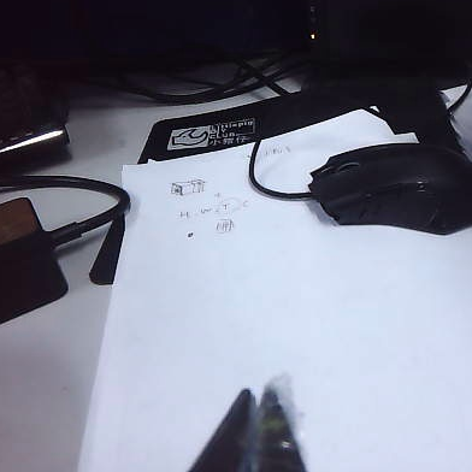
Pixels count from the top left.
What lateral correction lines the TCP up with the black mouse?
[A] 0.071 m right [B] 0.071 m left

A

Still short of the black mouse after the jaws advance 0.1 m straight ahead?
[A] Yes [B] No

A

